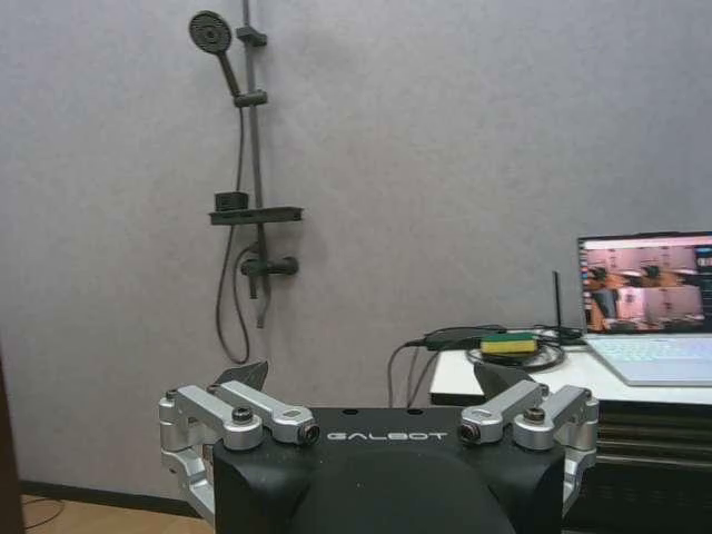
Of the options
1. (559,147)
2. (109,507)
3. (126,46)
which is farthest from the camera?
(109,507)

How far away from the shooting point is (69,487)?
1739 mm

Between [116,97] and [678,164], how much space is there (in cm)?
172.6

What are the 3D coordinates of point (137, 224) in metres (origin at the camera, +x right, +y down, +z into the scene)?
(-0.755, -0.164, 1.532)

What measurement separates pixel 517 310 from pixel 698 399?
54.9 cm

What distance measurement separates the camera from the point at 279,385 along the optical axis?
56.81 inches

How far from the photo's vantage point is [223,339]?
1.482 meters

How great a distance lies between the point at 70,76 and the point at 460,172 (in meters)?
1.425

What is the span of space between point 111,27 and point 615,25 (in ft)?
5.118

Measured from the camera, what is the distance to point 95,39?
151.0 centimetres

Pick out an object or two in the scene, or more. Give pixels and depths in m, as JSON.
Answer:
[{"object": "dark wall shower", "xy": [239, 167], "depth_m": 1.383}]

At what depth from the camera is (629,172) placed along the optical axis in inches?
43.47

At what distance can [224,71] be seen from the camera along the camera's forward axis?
1255 millimetres

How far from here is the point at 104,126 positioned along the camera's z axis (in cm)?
153.3

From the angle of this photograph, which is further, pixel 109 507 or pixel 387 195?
pixel 109 507

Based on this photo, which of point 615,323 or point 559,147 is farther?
point 559,147

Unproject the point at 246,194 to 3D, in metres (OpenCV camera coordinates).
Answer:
(-0.320, -0.234, 1.335)

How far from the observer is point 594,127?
1115mm
